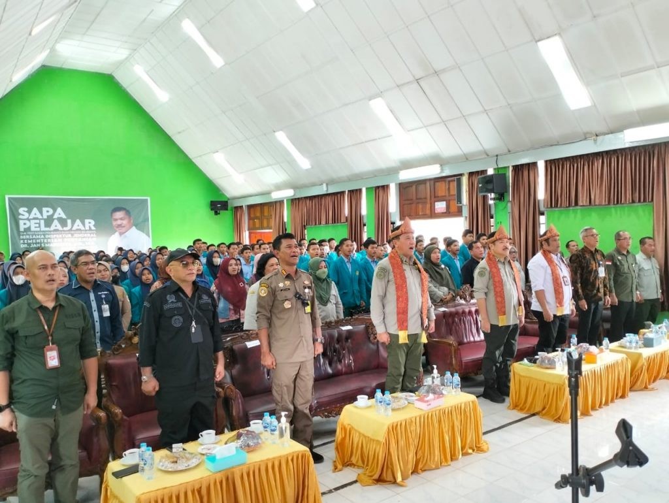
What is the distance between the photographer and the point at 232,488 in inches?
99.7

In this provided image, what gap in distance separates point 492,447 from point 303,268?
406 cm

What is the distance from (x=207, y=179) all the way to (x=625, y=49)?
493 inches

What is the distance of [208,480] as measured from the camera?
246cm

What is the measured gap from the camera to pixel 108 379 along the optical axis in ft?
12.0

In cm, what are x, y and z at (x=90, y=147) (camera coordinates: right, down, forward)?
(-671, -286, 1388)

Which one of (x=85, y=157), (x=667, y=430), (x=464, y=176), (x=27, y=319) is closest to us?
(x=27, y=319)

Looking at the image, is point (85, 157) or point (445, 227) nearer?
point (445, 227)

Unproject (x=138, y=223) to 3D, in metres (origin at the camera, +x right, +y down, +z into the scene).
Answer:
(-5.67, -0.82, 14.58)

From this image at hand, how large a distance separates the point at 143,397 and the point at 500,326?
3.14m

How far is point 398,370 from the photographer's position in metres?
4.05

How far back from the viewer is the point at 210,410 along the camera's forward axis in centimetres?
305

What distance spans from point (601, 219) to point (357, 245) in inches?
219

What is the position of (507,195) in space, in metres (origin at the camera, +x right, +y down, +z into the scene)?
(3.02, -0.97, 8.81)

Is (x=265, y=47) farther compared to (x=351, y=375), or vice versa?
(x=265, y=47)

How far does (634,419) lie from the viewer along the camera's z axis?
14.4 feet

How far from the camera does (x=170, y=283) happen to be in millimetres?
2984

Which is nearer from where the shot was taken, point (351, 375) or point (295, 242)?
point (295, 242)

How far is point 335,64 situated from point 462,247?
3.88 meters

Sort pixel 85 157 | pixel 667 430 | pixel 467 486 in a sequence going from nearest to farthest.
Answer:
pixel 467 486 → pixel 667 430 → pixel 85 157

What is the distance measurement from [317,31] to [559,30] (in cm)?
389

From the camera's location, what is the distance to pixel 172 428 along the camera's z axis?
2.95 m

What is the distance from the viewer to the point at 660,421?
4297mm
